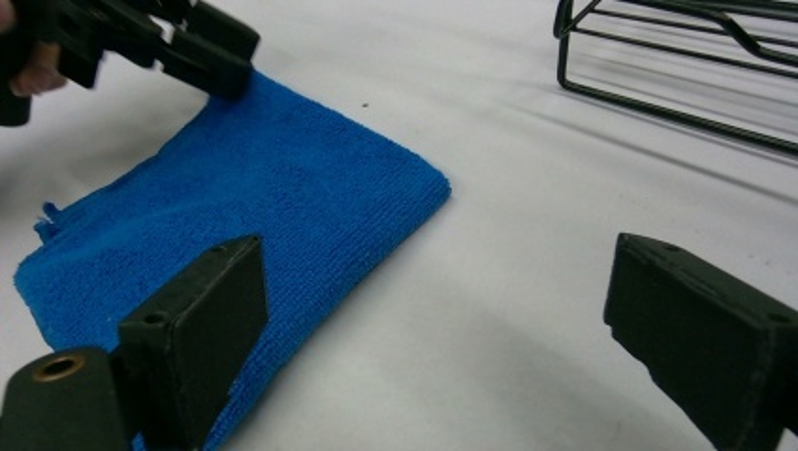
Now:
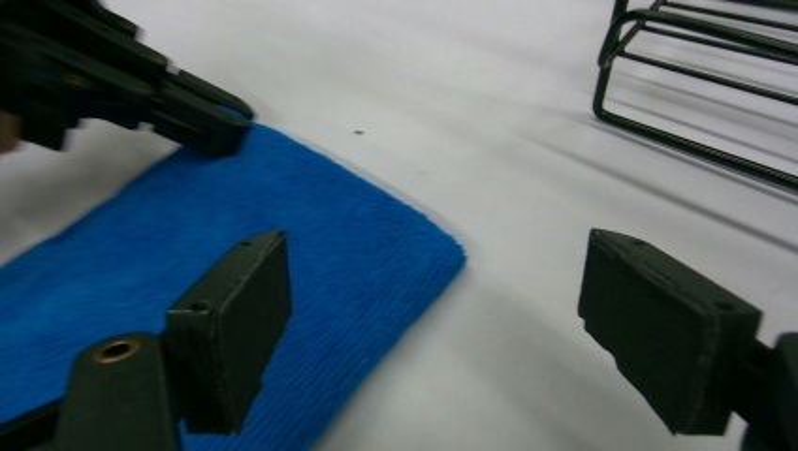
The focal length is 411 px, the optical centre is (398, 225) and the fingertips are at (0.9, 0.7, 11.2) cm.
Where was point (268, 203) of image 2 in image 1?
[288, 151]
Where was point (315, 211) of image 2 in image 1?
[327, 153]
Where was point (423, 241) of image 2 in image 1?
[417, 173]
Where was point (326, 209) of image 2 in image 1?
[337, 151]
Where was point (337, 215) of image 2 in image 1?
[346, 154]
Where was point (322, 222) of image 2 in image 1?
[335, 165]
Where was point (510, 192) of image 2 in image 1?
[489, 143]
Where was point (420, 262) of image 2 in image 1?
[414, 187]
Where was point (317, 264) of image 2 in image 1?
[330, 188]
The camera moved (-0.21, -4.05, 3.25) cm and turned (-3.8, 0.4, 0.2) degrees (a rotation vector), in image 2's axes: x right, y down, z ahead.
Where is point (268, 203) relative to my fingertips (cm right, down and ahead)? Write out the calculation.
In image 1: (288, 151)
Lens distortion: small
With the camera's turn undone = (288, 151) rotated by (3.8, -0.4, -0.2) degrees = (283, 123)
Shift in y = 123 - 203 = -80 px
Pixels from centre = 123 - 225 = -102 px
Depth = (focal length × move down - pixels from centre × move ahead) / shift = (411 × (-4.05) - (-102) × 3.25) / (-80) = (-1664.55 - (-331.5)) / (-80) = -1333.05 / (-80) = 16.7 cm
Right of the camera = (x - centre x) × depth / focal length = (268 - 398) × 16.7 / 411 = -5.3 cm
Down from the camera = (y - centre y) × depth / focal length = (203 - 225) × 16.7 / 411 = -0.9 cm
From the fingertips = (right, down, depth) - fingertips = (-5.3, -0.9, 16.7) - (0.9, 0.7, 11.2) = (-6.2, -1.6, 5.5) cm
Between the fingers? no
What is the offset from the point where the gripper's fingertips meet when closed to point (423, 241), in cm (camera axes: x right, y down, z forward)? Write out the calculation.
In image 1: (417, 173)
Lens distortion: small
With the camera's turn undone = (417, 173) rotated by (3.8, -0.4, -0.2) degrees = (414, 145)
Shift in y = 145 - 241 = -96 px
Pixels from centre = 145 - 225 = -80 px
Depth = (focal length × move down - pixels from centre × move ahead) / shift = (411 × (-4.05) - (-80) × 3.25) / (-96) = (-1664.55 - (-260)) / (-96) = -1404.55 / (-96) = 14.6 cm
Right of the camera = (x - centre x) × depth / focal length = (423 - 398) × 14.6 / 411 = 0.9 cm
Down from the camera = (y - centre y) × depth / focal length = (241 - 225) × 14.6 / 411 = 0.6 cm
From the fingertips = (right, down, depth) - fingertips = (0.9, 0.6, 14.6) - (0.9, 0.7, 11.2) = (0.0, -0.1, 3.4) cm
Between the fingers? no
